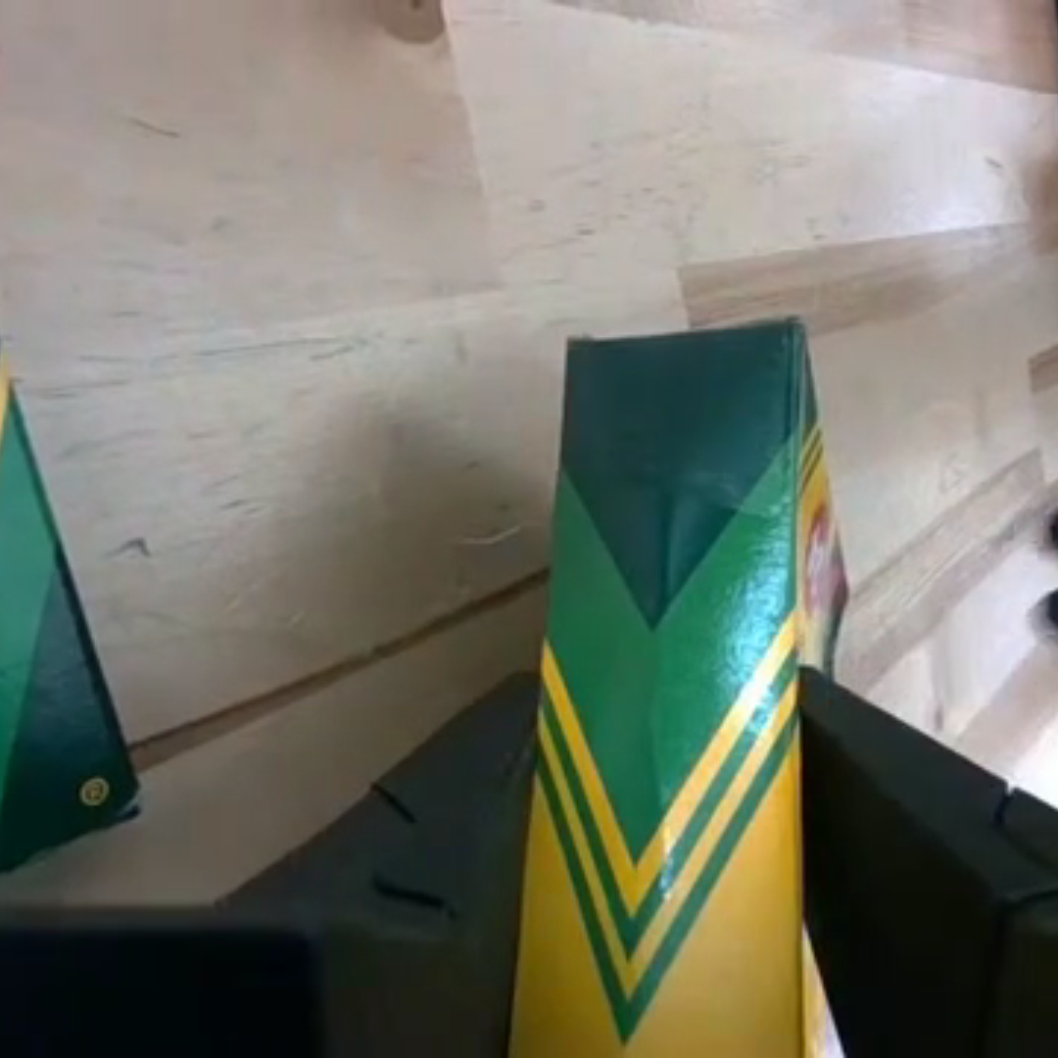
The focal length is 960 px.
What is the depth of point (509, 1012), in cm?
8.0
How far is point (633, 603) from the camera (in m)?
0.092
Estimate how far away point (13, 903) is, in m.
0.090
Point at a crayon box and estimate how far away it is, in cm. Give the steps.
Position in the image: (674, 662)
Edges: (543, 686), (799, 692)
Size in the image = sqrt((799 - 543)^2 + (692 - 686)^2) = 256 px
True size ≈ 2.4 cm
Depth = focal length * true size / size in the image = 960 * 2.4 / 256 = 9.0 cm
